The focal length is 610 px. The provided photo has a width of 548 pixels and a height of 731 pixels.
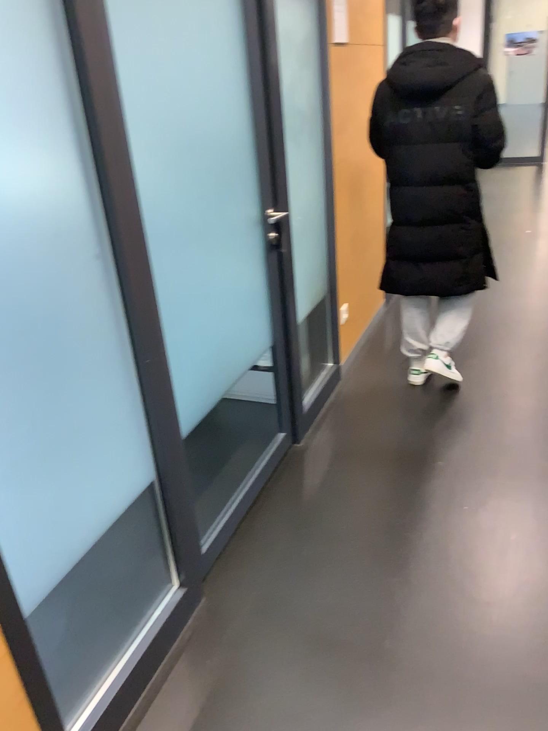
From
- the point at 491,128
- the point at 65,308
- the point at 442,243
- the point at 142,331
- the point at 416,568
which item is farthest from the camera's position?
the point at 442,243

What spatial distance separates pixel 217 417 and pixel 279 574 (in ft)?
3.48

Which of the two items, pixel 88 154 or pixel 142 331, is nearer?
pixel 88 154

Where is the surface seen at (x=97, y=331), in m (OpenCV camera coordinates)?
(-0.40, -0.06, 1.36)

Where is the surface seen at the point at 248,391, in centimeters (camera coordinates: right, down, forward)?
(-12, 17, 306)

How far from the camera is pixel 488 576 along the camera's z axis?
1.89m

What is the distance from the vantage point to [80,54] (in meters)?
1.23

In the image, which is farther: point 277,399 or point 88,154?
point 277,399

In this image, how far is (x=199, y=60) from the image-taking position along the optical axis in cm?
170

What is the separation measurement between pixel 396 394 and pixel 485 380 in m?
0.47

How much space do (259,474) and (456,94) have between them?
170 cm

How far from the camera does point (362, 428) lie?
275cm

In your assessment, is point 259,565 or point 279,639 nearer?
point 279,639

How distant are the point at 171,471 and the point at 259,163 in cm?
111

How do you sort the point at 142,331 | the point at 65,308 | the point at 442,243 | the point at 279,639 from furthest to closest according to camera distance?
the point at 442,243 > the point at 279,639 > the point at 142,331 > the point at 65,308

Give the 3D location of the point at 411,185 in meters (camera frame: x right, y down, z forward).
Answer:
(0.60, -0.75, 2.64)

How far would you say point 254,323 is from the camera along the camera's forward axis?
7.26 ft

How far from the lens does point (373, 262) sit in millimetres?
3404

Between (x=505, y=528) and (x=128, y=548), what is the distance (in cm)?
131

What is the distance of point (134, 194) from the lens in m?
1.40

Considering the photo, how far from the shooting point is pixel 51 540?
4.19ft

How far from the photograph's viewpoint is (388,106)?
8.44 feet

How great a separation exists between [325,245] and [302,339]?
448 millimetres
